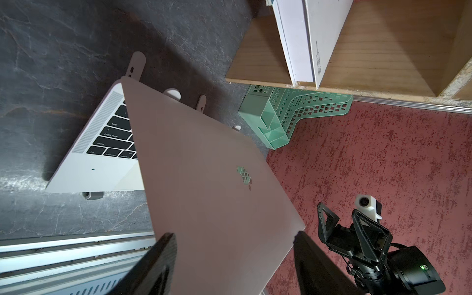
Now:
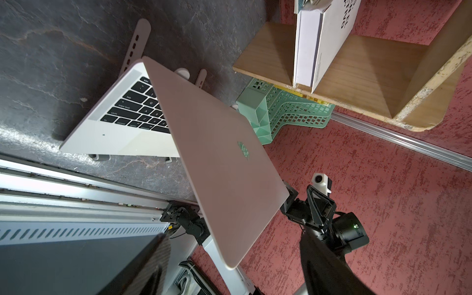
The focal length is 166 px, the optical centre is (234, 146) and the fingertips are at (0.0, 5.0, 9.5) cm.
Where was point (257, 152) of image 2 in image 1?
[262, 175]
